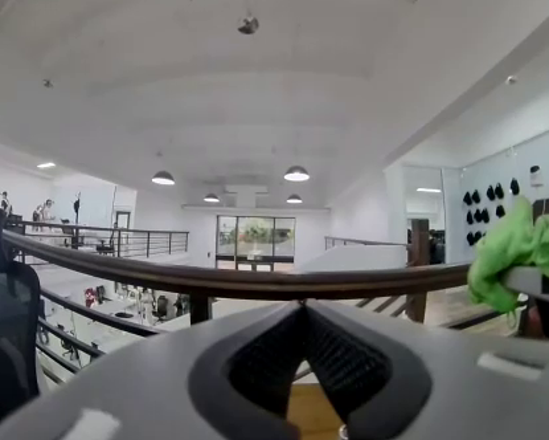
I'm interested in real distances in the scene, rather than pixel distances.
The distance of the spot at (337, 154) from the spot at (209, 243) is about 4.88 metres.
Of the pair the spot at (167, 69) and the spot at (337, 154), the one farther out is the spot at (337, 154).
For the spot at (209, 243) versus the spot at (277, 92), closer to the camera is the spot at (277, 92).
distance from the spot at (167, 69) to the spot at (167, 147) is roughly 2.38 metres
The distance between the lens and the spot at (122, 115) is 3.23 metres.
